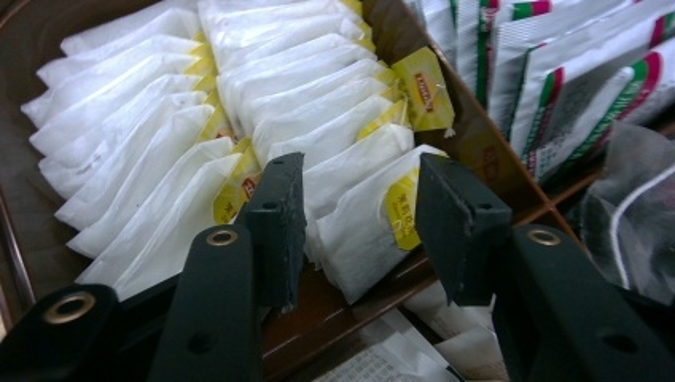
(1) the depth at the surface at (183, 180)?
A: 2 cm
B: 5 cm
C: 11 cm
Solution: C
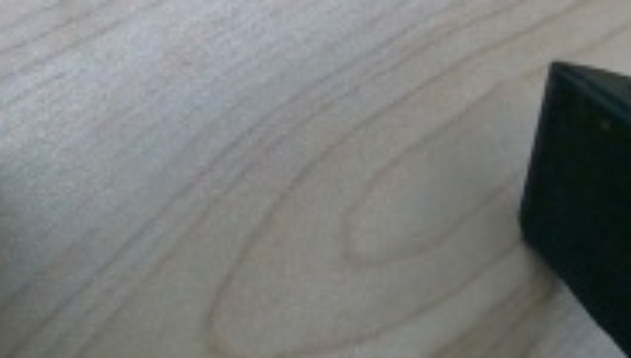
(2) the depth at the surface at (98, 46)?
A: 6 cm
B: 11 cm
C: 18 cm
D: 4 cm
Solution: B
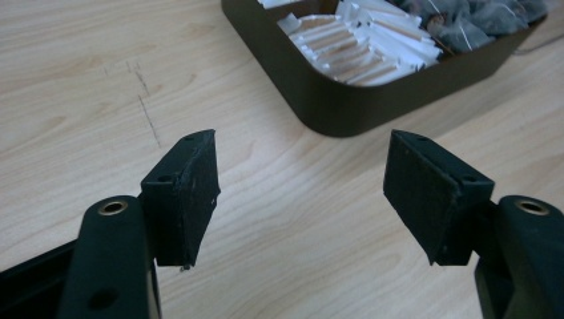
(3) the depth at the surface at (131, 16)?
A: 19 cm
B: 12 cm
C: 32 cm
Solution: C
